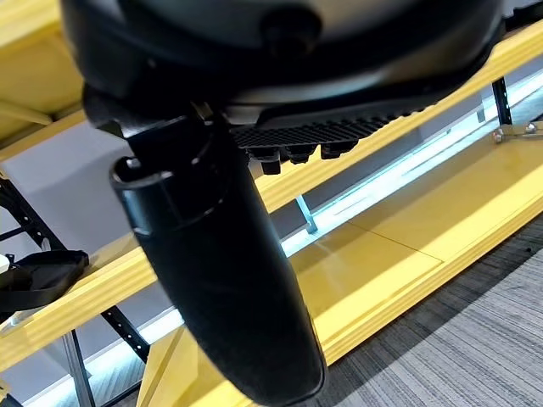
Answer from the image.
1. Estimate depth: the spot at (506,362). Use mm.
516
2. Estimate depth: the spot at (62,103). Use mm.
672
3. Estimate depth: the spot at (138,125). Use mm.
61
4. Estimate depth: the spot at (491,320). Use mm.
602
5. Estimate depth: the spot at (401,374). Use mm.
599
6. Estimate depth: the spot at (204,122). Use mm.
63
